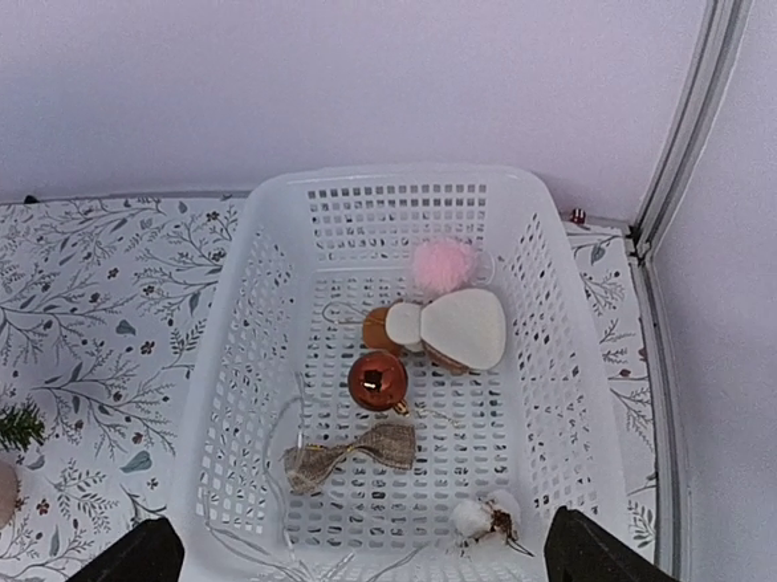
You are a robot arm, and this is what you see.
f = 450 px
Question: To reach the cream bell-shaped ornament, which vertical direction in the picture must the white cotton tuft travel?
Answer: up

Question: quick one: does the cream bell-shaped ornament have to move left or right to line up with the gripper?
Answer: left

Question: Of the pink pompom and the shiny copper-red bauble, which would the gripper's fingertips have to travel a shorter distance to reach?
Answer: the shiny copper-red bauble

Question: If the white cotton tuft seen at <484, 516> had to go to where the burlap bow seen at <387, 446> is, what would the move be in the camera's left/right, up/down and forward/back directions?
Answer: left by 6.2 centimetres / up by 3.4 centimetres / forward by 6.6 centimetres

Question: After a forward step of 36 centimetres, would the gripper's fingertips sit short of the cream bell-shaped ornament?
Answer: no

